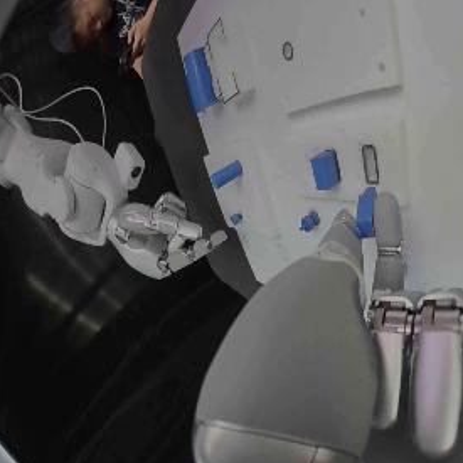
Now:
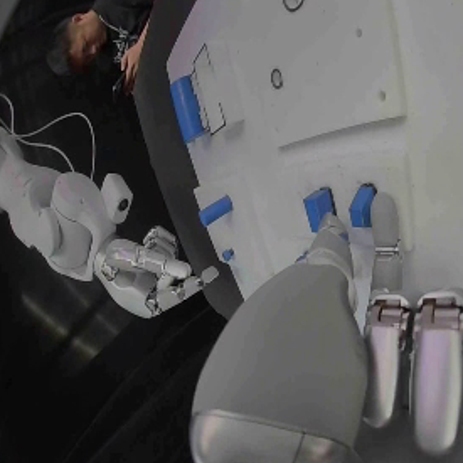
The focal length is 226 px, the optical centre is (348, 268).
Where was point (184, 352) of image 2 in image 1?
[189, 322]
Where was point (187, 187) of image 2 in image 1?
[197, 155]
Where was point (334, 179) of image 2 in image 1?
[338, 142]
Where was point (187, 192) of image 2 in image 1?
[197, 160]
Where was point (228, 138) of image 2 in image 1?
[239, 106]
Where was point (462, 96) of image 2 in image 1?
[450, 70]
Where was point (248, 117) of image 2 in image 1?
[259, 86]
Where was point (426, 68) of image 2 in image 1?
[420, 44]
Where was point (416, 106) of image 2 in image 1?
[411, 78]
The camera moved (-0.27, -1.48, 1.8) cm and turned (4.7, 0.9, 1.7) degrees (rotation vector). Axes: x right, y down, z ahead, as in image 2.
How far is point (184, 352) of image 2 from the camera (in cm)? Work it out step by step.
In image 1: (189, 322)
Lens distortion: too large to triangulate
Estimated depth ~ 92.9 cm
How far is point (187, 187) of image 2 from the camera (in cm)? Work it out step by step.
In image 1: (197, 155)
Lens distortion: too large to triangulate
Estimated depth ~ 37.3 cm
